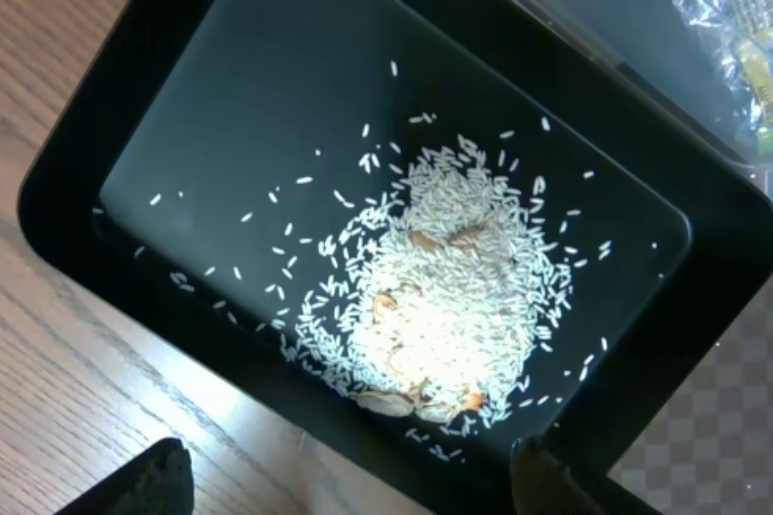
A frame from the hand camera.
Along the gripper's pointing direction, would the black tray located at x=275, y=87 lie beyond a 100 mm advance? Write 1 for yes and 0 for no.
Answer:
1
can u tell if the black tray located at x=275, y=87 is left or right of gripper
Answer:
left
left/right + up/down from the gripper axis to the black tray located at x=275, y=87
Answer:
left: 33 mm, up: 51 mm
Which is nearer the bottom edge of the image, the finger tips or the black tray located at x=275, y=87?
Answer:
the finger tips
